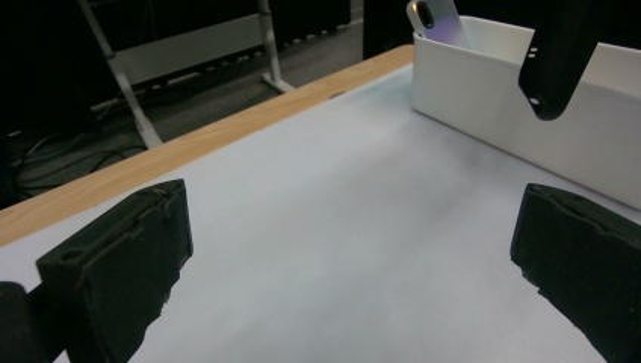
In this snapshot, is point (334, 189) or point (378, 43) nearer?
point (334, 189)

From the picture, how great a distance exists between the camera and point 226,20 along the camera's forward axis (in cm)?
183.3

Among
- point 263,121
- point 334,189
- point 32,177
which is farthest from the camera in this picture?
point 32,177

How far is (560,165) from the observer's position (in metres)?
0.304

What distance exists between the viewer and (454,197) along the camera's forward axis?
30.4 centimetres

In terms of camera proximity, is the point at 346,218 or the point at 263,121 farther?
the point at 263,121

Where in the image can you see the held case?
(558,58)

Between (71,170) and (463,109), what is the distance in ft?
5.392

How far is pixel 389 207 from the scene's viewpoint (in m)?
0.299

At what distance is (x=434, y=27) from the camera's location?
1.202ft

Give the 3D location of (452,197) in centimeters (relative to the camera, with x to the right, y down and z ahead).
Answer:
(12.4, 1.5, 30.4)

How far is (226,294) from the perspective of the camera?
0.244m

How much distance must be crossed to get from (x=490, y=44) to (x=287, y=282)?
359mm

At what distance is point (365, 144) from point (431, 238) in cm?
14.2

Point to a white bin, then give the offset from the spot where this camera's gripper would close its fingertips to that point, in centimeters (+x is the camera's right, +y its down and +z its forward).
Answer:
(490, 91), offset (15.8, -9.5, 20.9)

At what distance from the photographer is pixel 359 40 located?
236.4 cm

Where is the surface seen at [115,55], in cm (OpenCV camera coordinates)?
(-84.4, -52.4, 134.8)

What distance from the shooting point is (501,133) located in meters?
0.335

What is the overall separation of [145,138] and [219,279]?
1.497m

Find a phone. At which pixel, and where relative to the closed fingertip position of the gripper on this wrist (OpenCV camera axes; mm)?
(437, 18), offset (124, -191, 257)
